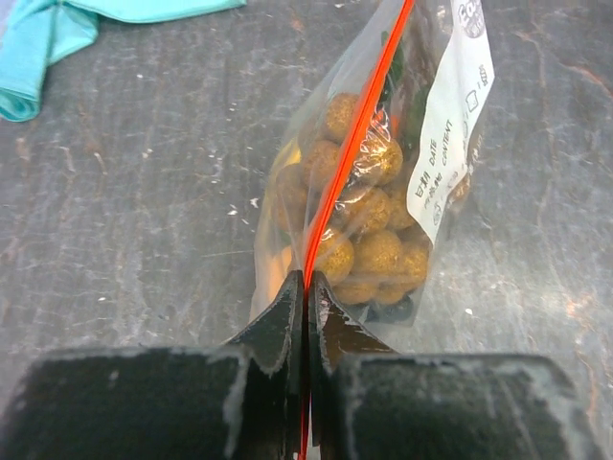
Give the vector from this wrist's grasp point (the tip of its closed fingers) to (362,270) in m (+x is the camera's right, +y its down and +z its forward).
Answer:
(0.024, -0.001, 0.013)

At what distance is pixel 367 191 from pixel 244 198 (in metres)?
0.257

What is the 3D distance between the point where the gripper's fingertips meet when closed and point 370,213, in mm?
38

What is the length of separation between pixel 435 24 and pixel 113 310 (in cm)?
37.2

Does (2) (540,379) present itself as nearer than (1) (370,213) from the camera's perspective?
Yes

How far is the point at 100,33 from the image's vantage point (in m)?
0.481

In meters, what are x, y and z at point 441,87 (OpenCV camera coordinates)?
(0.062, -0.068, 0.178)

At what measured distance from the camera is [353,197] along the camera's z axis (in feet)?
0.497

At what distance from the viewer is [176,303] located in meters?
0.369

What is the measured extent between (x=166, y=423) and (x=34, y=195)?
501 millimetres

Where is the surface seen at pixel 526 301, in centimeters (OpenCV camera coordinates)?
(19.3, 6.5, 33.5)

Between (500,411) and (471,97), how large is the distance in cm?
20.2

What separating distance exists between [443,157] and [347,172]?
2.46 inches

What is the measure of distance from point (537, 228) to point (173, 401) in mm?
392

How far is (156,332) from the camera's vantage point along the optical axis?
0.363 meters

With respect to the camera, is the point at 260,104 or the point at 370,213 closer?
the point at 370,213

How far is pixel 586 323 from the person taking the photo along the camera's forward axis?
12.78 inches

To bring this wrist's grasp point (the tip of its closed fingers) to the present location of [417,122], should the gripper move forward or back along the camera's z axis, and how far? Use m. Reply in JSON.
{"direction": "forward", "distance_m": 0.019}

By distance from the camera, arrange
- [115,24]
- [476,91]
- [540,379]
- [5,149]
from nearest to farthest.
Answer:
[540,379], [476,91], [5,149], [115,24]

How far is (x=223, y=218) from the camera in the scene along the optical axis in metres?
0.389

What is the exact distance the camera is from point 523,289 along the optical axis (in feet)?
1.108

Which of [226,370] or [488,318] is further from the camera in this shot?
[488,318]

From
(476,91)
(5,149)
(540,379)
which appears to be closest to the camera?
(540,379)

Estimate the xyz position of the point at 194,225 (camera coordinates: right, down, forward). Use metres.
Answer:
(-0.123, -0.004, 0.390)

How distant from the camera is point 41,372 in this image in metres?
0.033

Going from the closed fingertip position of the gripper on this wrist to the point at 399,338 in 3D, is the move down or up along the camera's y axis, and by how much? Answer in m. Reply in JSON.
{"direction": "down", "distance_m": 0.080}

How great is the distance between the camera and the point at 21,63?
0.439 metres
